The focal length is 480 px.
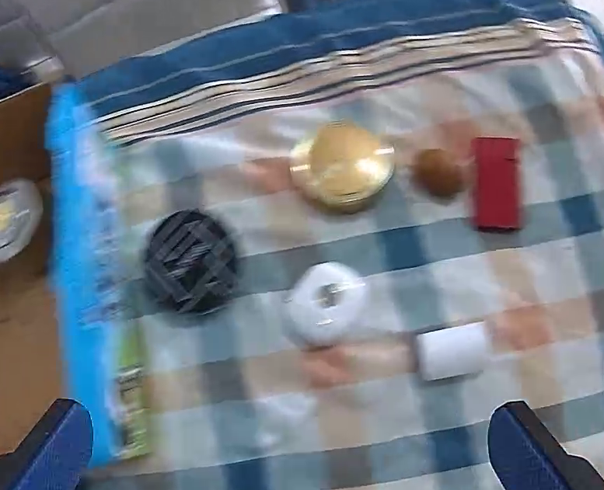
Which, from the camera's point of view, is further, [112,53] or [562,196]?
[112,53]

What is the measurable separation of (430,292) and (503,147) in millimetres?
119

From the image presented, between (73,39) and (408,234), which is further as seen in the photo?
(73,39)

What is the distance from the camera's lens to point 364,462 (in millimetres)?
292

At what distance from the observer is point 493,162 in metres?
0.323

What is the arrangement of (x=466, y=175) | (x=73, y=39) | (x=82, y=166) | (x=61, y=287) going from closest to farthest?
(x=61, y=287), (x=82, y=166), (x=466, y=175), (x=73, y=39)

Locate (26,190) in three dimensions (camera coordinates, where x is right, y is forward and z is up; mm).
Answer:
(-204, 313, 42)

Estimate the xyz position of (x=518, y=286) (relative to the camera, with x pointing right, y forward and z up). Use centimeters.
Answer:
(15.1, 30.9, -2.7)

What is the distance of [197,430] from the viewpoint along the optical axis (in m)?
0.309

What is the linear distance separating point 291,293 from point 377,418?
0.341 feet

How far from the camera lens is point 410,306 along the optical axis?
0.316m

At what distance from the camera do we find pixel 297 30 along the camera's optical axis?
1.218 feet

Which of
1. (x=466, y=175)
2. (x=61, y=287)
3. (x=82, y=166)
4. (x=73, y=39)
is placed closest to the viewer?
(x=61, y=287)

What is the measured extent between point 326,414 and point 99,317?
0.159m

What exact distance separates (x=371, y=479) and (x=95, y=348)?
195mm

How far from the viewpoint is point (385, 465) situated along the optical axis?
29.0 cm

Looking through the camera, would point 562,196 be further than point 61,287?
Yes

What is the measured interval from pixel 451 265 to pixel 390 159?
8.8 centimetres

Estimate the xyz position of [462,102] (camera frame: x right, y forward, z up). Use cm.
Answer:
(12.1, 33.6, 10.8)

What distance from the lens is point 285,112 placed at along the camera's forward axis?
35.9 cm

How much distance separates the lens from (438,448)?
0.289 metres

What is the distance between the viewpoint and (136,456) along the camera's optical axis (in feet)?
1.010

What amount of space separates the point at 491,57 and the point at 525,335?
210mm
